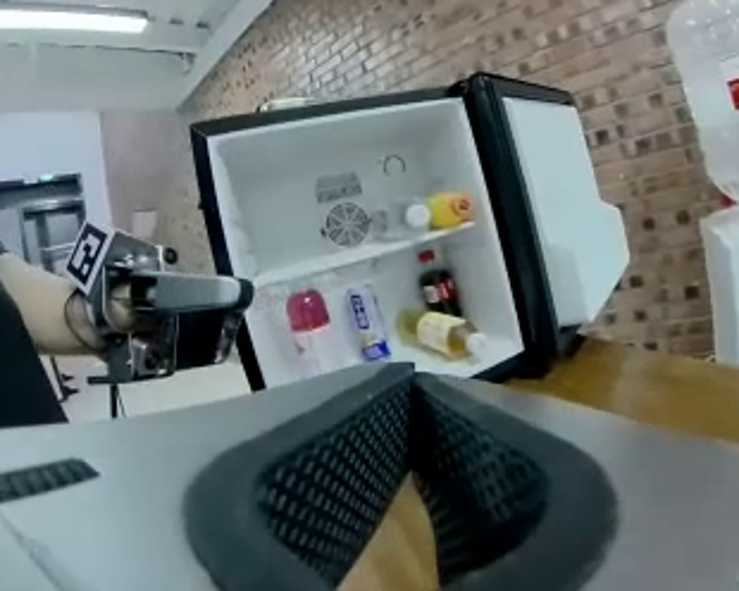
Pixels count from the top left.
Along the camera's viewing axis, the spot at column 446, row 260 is seventy-two centimetres out.
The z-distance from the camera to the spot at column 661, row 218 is eighty-eight centimetres.
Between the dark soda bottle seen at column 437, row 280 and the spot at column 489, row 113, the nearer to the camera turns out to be the spot at column 489, row 113.
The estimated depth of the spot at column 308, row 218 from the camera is sixty-nine centimetres.
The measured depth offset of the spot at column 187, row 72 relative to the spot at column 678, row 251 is two hundred thirteen centimetres.
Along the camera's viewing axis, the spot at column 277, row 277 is fifty-three centimetres out.
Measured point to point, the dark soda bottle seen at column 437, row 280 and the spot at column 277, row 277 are thirty-one centimetres apart.
